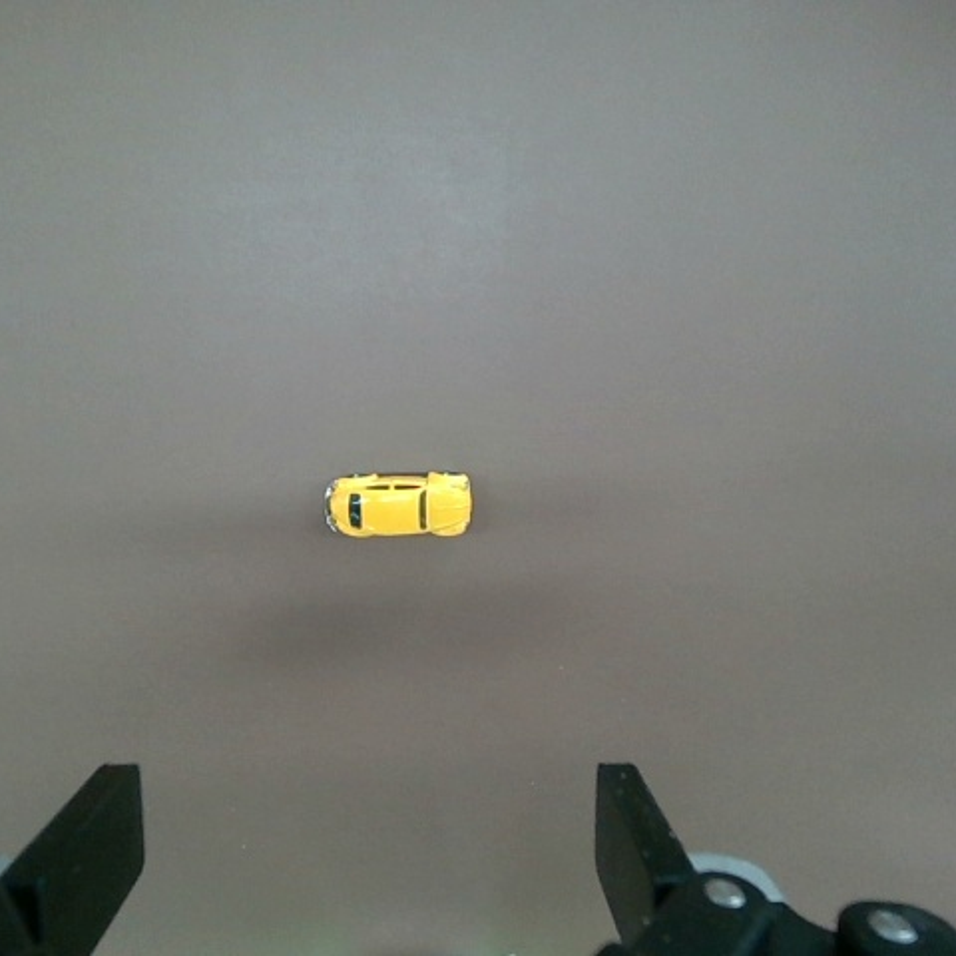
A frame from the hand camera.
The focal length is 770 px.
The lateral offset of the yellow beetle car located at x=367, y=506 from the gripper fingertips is 2.9 centimetres left.
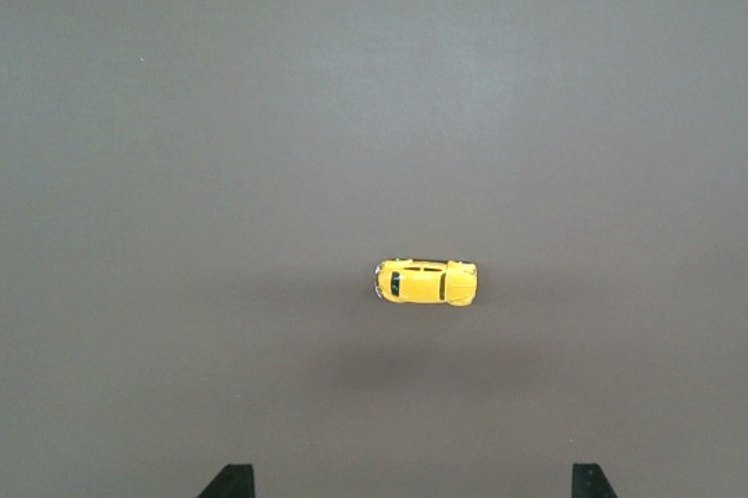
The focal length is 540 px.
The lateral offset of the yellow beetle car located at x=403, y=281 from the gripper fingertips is 3.7 centimetres left.
